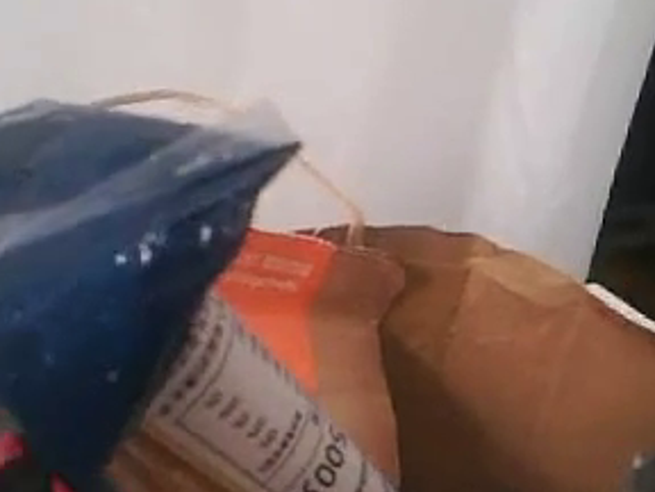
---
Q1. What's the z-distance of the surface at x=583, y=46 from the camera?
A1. 841 mm

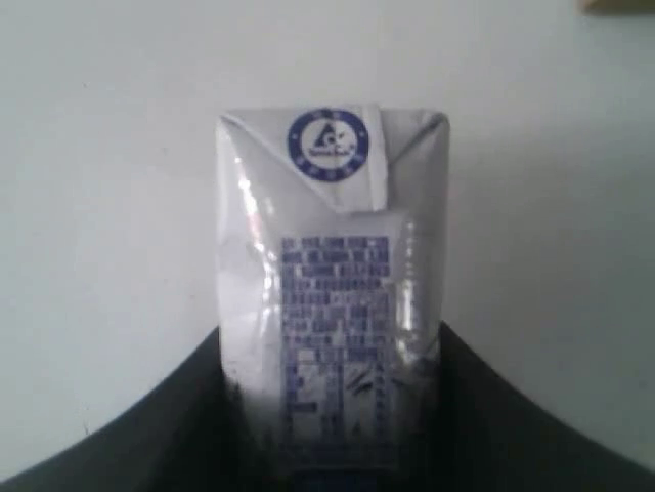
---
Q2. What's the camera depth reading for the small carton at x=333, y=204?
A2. 76 mm

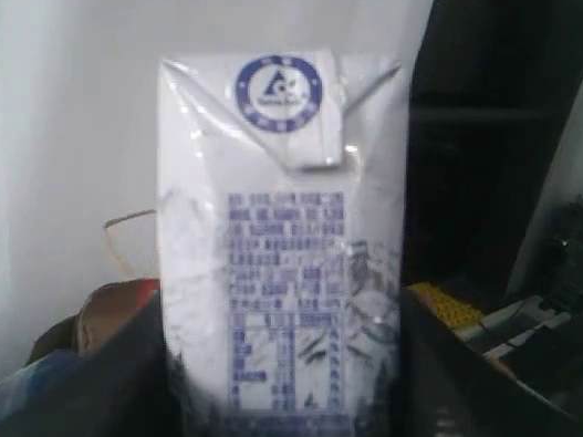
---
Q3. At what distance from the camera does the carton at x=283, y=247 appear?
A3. 79 mm

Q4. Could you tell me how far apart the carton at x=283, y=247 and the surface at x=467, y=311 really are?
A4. 2083 mm

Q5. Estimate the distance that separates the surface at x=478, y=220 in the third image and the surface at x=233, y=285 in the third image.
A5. 2374 mm

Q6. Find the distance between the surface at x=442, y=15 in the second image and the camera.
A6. 159 mm

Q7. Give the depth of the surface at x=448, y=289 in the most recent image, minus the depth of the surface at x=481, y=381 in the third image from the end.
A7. 1775 mm

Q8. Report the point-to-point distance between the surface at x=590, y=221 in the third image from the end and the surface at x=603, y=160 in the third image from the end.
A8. 56 mm

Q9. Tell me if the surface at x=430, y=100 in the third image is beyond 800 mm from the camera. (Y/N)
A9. Y

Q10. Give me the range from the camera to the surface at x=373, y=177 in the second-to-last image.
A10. 76 mm

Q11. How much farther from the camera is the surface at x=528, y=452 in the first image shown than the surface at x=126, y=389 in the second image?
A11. 207 mm

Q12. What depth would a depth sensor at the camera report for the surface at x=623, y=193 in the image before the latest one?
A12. 162 mm

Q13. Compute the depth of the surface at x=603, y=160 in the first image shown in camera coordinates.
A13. 924 mm

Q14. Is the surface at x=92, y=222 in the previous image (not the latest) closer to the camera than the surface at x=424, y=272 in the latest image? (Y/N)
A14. Y

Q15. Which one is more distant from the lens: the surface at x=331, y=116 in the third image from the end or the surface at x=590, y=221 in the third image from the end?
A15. The surface at x=590, y=221 in the third image from the end

